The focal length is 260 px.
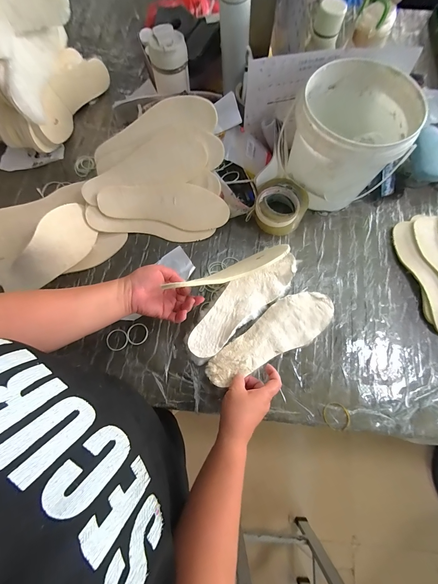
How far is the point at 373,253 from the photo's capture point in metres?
0.570

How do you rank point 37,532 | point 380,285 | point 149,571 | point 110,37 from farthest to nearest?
point 110,37
point 380,285
point 149,571
point 37,532

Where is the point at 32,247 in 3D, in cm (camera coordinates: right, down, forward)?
(-34.2, -8.2, 47.4)

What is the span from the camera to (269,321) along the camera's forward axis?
1.658 feet

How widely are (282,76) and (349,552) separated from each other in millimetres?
1578

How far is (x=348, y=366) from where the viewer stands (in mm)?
497

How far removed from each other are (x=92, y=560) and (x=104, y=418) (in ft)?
0.301

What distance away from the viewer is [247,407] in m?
0.382

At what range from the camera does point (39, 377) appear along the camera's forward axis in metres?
0.226

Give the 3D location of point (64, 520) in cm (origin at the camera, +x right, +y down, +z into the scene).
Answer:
(-9.8, 14.5, 16.2)

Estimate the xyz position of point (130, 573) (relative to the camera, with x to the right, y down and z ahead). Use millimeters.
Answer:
(-60, 194, 175)

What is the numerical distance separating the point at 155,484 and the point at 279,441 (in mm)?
1102

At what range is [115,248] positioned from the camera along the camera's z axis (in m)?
0.567

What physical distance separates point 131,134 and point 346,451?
1.395 meters

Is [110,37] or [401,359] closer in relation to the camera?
[401,359]

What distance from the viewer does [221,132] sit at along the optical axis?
56.0cm

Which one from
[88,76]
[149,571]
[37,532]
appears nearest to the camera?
[37,532]

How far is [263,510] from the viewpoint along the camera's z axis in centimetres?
104.4

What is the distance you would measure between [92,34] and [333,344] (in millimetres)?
1140

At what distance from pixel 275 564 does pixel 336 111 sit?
159.3 cm

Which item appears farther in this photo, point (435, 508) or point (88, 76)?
point (435, 508)

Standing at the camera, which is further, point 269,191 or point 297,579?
point 297,579

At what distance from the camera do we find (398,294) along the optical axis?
0.542 m
